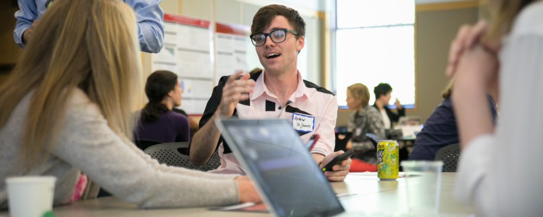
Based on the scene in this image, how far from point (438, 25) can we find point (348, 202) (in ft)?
32.3

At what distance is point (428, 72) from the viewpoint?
1059 cm

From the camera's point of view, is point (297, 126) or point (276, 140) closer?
point (276, 140)

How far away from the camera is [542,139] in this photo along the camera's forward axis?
730 mm

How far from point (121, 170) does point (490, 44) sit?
81cm

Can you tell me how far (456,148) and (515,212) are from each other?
1804 mm

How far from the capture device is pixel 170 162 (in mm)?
2301

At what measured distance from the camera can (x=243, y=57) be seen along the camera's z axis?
344 inches

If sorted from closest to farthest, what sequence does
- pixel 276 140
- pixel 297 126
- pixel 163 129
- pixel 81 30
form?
1. pixel 276 140
2. pixel 81 30
3. pixel 297 126
4. pixel 163 129

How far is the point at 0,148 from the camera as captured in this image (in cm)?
123

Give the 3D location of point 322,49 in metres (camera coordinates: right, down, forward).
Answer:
(1.08, -1.25, 11.20)

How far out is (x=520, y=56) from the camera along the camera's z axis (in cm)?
75

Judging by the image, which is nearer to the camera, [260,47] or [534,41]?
[534,41]

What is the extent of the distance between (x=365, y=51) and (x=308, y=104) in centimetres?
891

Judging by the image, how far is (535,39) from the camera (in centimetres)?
74

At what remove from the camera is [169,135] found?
3846mm

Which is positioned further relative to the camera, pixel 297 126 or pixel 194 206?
pixel 297 126

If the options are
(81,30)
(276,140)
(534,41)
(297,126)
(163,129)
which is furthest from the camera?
(163,129)

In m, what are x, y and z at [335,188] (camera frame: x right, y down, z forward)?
(0.21, 0.26, 1.73)

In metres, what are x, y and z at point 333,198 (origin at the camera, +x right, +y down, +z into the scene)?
(0.14, 0.20, 1.17)

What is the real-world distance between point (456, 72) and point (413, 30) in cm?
1022

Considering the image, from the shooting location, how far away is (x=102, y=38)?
51.3 inches

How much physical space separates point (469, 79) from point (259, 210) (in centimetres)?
57
